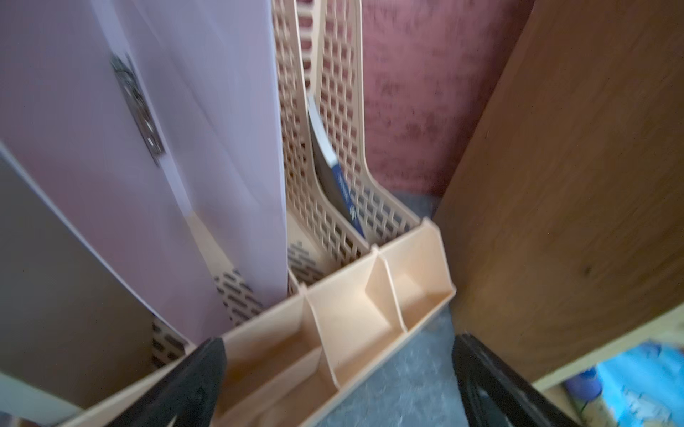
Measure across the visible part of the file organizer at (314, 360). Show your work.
Physical size: about 9.0 cm
Edges: (298, 286), (362, 381)
Size in the image = sqrt((362 - 298)^2 + (381 - 286)^2) = 115 px
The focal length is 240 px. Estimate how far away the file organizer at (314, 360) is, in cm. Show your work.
Distance = focal length * physical size / size in the image = 240 * 9.0 / 115 = 18.8 cm
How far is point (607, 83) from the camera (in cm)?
15.4
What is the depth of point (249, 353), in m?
0.18
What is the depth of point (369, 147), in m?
0.47
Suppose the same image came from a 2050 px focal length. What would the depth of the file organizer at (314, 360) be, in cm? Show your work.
Distance = focal length * physical size / size in the image = 2050 * 9.0 / 115 = 160.4 cm
